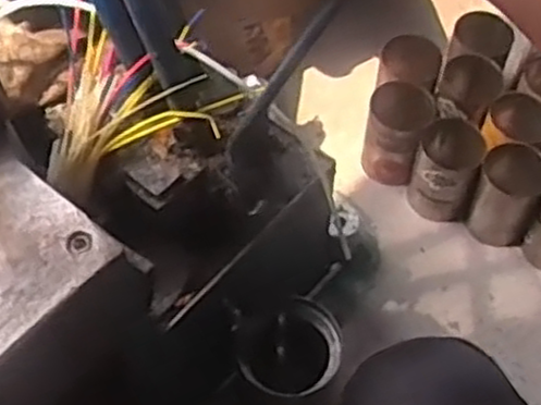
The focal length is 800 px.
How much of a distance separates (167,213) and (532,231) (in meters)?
0.55

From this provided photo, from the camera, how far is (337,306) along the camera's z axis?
113.1cm

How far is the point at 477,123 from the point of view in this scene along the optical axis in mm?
1125

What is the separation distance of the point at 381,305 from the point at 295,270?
0.14m

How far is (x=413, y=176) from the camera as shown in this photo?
1.15 metres

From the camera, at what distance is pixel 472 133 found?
110.2 cm

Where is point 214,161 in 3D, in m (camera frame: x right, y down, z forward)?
(-0.053, -0.039, 0.784)

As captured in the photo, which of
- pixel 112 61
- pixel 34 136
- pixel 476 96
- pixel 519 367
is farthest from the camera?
pixel 476 96

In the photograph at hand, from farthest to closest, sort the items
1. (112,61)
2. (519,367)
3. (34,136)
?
(519,367), (34,136), (112,61)

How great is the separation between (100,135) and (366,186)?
1.681 feet

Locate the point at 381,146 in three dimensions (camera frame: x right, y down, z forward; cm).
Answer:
(16.2, -8.1, 115.7)

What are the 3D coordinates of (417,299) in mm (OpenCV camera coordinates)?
(207, 137, 1101)

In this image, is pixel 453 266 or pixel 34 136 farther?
pixel 453 266

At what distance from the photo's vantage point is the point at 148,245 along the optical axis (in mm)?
795

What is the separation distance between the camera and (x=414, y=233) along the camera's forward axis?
1.15 m

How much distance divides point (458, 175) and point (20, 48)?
0.56 m

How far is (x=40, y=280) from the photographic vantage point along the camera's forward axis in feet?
2.02

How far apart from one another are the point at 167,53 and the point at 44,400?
44.9 cm

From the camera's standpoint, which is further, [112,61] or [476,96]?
[476,96]

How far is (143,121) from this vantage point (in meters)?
0.77

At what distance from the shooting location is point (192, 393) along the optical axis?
956 mm

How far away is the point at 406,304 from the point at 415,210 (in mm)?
147
